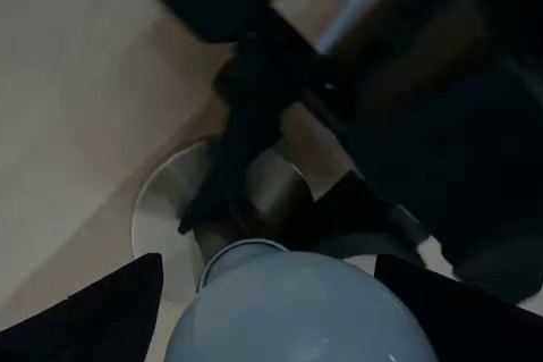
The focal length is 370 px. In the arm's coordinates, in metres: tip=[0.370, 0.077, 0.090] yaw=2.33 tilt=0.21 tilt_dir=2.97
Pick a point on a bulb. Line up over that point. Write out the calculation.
Bulb: pixel (303, 330)
Where the gripper would land: (265, 268)
Error right in the image ~ -0.005 m, after correcting for the viewing angle (in raw pixels, the point is right of the landing spot)
Error up in the image ~ 0.006 m, after correcting for the viewing angle (in raw pixels, the point is below the landing spot)
Image right, in the arm's axes = (cos(yaw), sin(yaw)) = (cos(2.33), sin(2.33)) = (-0.688, 0.725)
Image up, in the arm's axes = (-sin(yaw), cos(yaw)) = (-0.725, -0.688)
Move = error right * image right + error up * image up = -0.005 * (-0.688, 0.725) + 0.006 * (-0.725, -0.688) = (-0.001, -0.008) m
New position = tip + move = (0.370, 0.077) + (-0.001, -0.008) = (0.369, 0.069) m
Distance to move = sqrt((-0.001)**2 + (-0.008)**2) = 0.008 m
Already lined up (within 0.02 m)? 0.008 < 0.02, so yes
